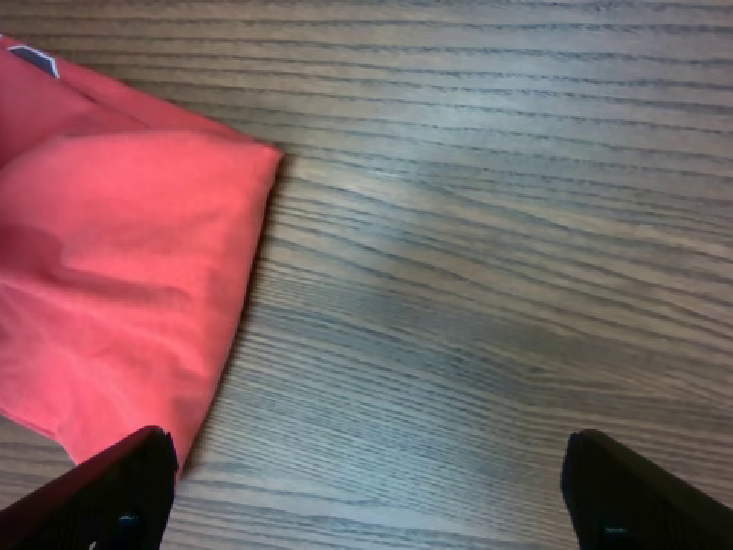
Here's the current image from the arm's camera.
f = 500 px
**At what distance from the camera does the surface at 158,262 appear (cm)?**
24.1 centimetres

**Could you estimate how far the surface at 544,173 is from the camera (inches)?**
8.5 inches

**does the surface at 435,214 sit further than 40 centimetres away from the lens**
Nope

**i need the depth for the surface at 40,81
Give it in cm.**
23.6 centimetres

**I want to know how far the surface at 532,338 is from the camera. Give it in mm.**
229 millimetres

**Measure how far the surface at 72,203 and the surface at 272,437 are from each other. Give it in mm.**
153 millimetres

